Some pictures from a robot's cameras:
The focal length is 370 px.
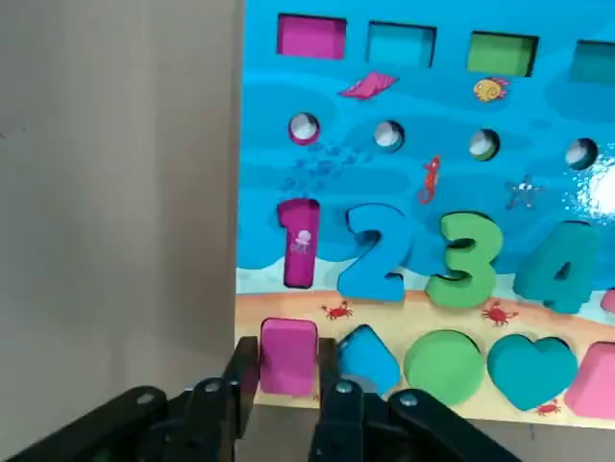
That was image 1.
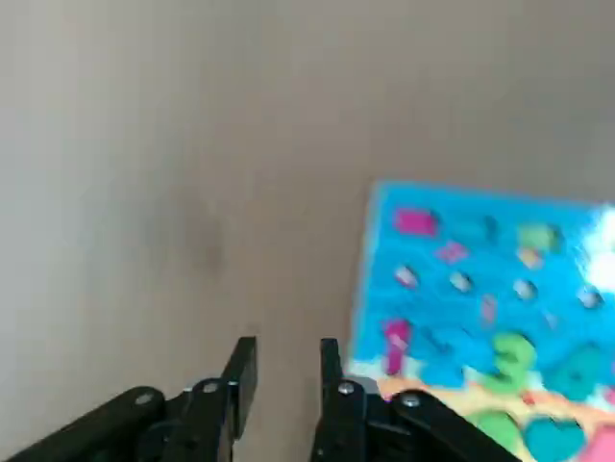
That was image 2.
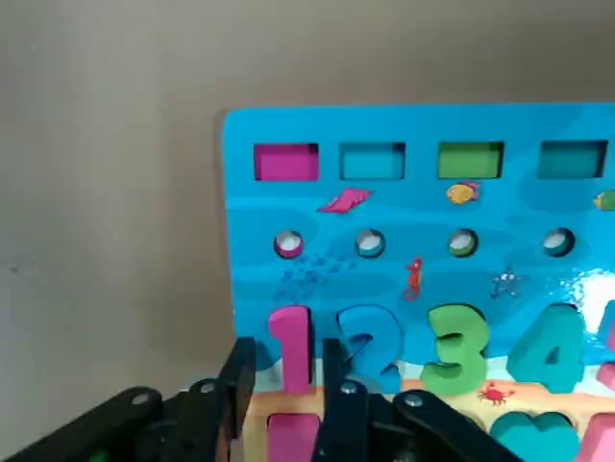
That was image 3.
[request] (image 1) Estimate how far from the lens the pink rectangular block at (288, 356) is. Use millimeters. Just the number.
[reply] 154
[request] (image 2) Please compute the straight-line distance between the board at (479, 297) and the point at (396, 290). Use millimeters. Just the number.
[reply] 52
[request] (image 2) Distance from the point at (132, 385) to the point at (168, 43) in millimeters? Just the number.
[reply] 215
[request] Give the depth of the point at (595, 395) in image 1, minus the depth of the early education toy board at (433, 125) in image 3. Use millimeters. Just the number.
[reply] 28
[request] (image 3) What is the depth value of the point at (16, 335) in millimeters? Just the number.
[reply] 175
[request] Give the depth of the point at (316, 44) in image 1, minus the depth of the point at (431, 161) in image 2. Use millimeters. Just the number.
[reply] -69
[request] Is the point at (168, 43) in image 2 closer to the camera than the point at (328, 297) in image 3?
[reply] nope
